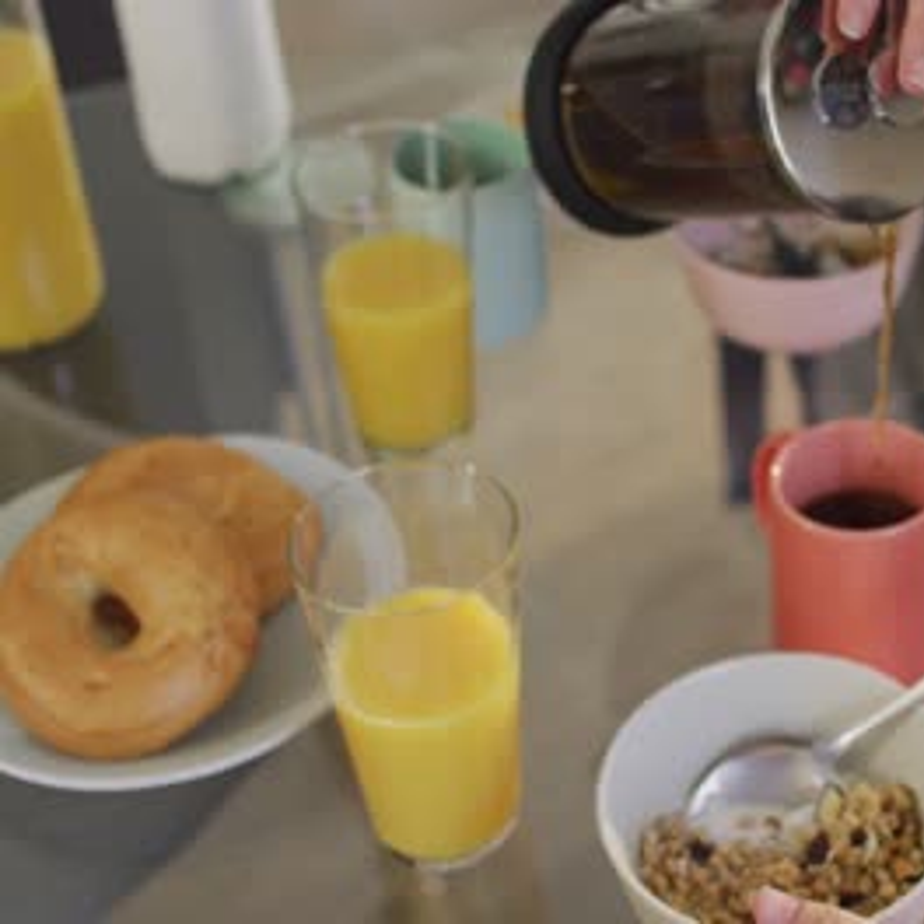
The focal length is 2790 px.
If I'm looking through this camera, how far away is the bagel at [211, 495]?
Approximately 104.4cm

does the light blue mug at [498, 225] sit further than 60cm away from the lens
Answer yes or no.
Yes

What's the depth to the red ceramic mug at [859, 544]?
Approximately 98.8cm

camera to the metal spoon distance pls
Approximately 99.2cm

